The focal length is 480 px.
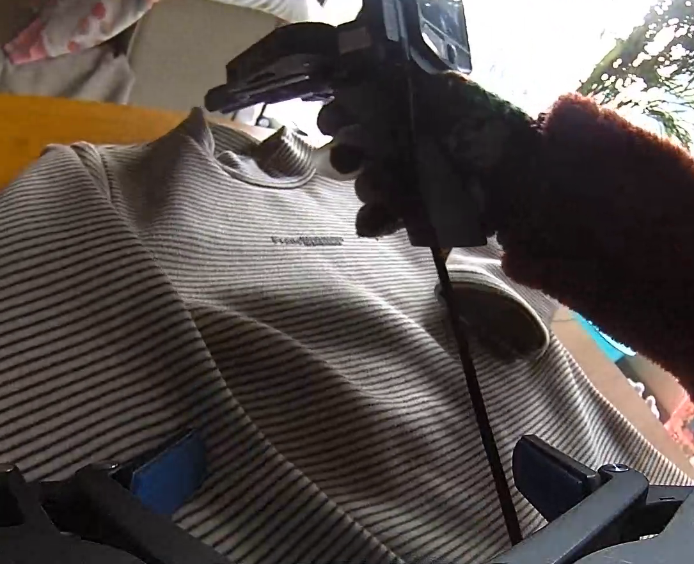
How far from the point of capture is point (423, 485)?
0.178 m

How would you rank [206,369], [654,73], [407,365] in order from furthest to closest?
[654,73], [407,365], [206,369]

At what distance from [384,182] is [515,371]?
138mm

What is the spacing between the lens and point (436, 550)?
0.157 meters

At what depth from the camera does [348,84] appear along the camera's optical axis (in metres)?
0.259

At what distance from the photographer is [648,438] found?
13.63 inches

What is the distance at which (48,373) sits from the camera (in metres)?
0.129

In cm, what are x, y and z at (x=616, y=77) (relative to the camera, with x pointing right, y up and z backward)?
(112.1, 89.3, -165.8)

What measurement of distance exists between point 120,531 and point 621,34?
7.558 ft

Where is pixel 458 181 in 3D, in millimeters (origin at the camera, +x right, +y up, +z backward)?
(58, 54, -246)

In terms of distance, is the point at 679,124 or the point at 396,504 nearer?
the point at 396,504

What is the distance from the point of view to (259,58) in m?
0.259

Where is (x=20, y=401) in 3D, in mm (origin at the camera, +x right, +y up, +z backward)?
(-100, -34, -117)

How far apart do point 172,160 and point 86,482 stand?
8.70 inches

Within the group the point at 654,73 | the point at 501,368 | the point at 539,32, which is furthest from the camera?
the point at 539,32

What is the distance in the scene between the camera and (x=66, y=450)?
11.7 centimetres

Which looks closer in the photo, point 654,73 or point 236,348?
point 236,348

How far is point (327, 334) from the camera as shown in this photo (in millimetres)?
221

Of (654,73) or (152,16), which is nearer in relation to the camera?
(152,16)

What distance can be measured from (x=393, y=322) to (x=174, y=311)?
4.66 inches

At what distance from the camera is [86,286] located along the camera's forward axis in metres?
0.156

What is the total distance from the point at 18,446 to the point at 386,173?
21.8 cm

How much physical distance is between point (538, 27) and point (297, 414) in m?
2.735
